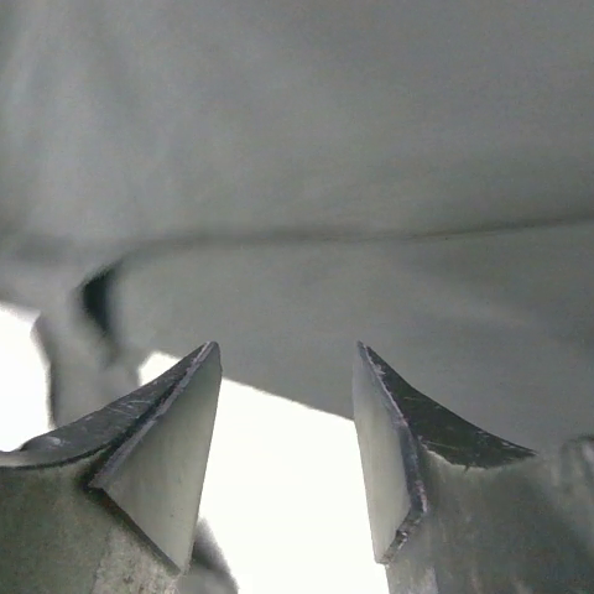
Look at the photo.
**Distance, please: fingertips to the fabric at (391, 186). I need it in inches. Roughly is fine. Leave out the unit.**
3

